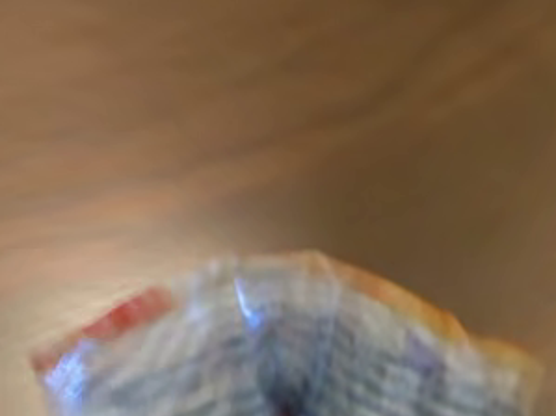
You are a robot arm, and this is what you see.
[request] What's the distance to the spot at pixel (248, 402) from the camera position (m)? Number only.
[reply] 0.065
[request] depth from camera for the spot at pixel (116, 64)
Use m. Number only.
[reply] 0.265
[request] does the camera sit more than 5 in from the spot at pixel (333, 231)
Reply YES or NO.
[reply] YES
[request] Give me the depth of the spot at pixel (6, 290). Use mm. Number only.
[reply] 276
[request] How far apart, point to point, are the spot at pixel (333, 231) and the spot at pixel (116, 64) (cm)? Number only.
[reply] 12.8
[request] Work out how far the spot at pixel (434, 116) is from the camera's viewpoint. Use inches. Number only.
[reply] 11.7
